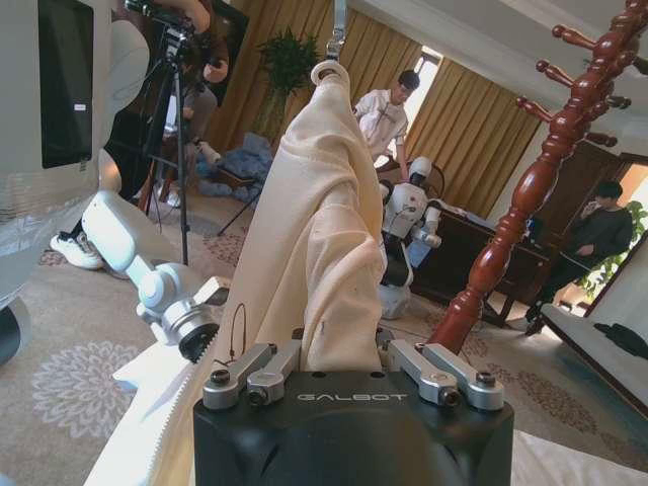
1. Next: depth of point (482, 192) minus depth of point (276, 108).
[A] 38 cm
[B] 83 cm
B
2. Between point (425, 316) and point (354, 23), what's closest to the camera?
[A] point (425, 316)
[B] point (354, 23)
A
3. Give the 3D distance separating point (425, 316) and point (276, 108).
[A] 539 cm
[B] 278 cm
B
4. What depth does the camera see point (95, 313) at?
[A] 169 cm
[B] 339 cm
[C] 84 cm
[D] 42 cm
A
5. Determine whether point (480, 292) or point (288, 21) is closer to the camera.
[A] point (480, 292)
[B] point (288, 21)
A
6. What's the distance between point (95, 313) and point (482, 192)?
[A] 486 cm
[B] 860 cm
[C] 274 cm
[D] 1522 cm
A
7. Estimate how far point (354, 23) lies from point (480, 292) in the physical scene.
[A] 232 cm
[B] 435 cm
B
